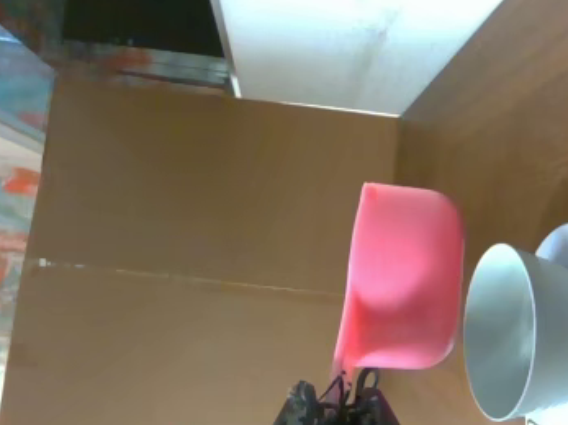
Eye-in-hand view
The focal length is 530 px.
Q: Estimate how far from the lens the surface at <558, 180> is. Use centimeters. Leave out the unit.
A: 44.7
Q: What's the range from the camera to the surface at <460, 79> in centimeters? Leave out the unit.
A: 76.6
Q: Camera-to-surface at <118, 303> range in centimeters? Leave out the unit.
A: 114.8
